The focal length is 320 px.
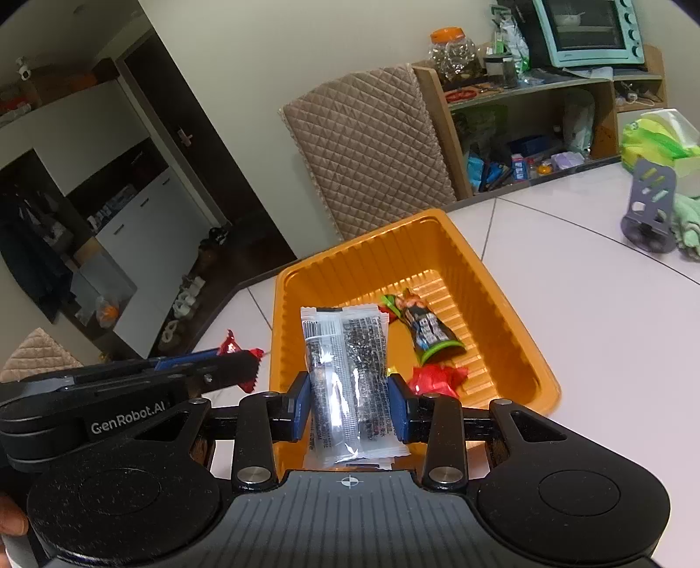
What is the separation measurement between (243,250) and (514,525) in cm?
275.8

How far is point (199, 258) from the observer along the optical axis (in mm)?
2591

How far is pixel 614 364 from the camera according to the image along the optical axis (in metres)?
0.22

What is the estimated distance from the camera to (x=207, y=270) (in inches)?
100.68

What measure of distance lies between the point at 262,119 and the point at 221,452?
1.16 metres

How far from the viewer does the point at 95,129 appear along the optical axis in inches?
64.81

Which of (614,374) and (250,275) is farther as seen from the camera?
(250,275)

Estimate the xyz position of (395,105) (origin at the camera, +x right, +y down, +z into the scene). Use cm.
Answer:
(13.8, -59.5, 85.4)

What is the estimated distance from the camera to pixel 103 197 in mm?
1844

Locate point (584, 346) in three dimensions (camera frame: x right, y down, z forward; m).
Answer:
(0.218, 0.041, 0.245)

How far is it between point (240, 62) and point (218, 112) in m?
0.22

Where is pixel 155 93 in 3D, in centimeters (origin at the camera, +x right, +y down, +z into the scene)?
(-175.6, -189.0, 212.1)

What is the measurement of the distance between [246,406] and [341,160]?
1.01 metres

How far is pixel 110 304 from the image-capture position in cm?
173.9

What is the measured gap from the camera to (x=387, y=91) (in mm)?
827

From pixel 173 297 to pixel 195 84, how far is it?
5.593 feet

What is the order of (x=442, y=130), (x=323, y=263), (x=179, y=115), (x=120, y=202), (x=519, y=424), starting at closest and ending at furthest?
(x=519, y=424) < (x=323, y=263) < (x=442, y=130) < (x=120, y=202) < (x=179, y=115)

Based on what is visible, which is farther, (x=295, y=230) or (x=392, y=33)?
(x=295, y=230)

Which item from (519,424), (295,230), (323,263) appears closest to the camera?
(519,424)

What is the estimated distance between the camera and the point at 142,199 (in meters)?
2.12

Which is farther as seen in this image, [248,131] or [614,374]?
[248,131]

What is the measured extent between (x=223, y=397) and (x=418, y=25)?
124.3 cm

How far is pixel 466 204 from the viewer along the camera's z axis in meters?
0.47
